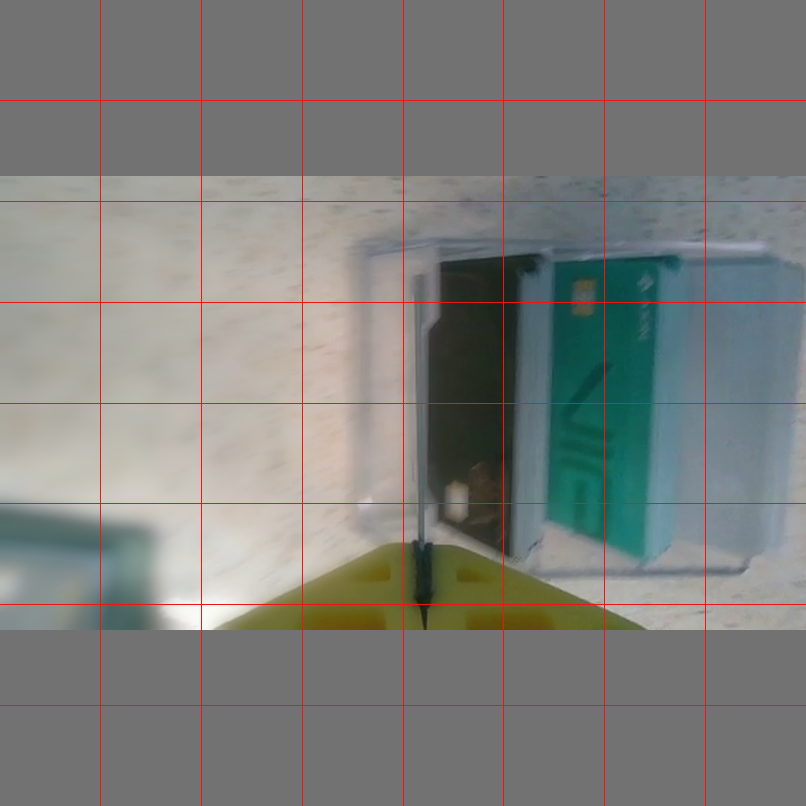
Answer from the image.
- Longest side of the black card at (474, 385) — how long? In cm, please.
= 8.6
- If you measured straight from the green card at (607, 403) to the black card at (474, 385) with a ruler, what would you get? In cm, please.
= 3.9
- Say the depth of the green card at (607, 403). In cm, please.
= 17.0
